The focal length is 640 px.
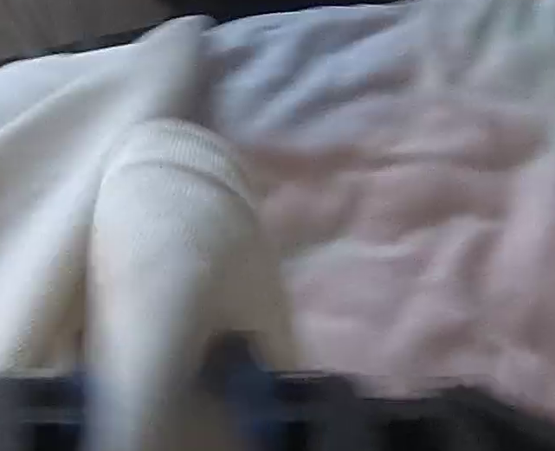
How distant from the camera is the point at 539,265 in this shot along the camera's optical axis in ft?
0.830

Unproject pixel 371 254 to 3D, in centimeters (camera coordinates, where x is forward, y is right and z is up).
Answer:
(26.4, 3.9, -1.2)

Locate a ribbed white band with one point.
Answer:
[174, 246]

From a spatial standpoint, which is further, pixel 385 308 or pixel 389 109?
pixel 389 109

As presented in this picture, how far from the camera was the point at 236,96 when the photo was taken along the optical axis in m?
0.324

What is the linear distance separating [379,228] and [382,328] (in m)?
0.049

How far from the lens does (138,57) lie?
317 millimetres

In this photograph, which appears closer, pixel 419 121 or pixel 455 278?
pixel 455 278

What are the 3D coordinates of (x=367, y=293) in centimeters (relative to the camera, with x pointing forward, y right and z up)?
(25.2, 3.6, -2.7)

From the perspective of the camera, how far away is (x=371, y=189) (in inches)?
11.20

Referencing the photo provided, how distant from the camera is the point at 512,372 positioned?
0.742 feet

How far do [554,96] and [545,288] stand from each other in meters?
0.117

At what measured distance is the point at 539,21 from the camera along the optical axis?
0.356 meters

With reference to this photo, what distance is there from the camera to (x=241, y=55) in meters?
0.344

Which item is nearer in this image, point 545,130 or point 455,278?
point 455,278

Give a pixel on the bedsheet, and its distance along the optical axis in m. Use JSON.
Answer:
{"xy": [546, 220], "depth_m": 0.266}

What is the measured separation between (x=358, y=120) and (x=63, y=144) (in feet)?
0.463

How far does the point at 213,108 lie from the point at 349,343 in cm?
14.3

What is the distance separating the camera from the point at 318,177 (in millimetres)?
290
